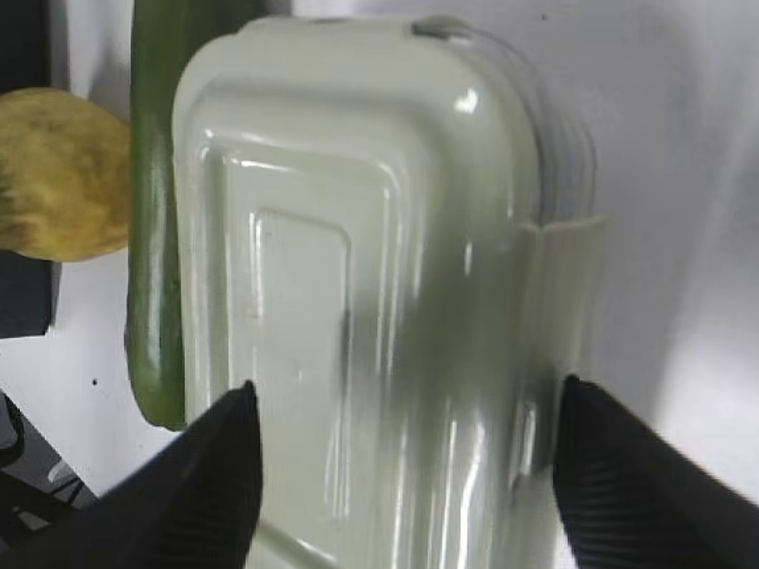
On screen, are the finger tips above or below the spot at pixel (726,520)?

above

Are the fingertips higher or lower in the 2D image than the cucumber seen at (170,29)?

lower

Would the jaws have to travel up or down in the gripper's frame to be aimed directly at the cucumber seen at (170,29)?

up

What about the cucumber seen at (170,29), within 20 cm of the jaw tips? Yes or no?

yes

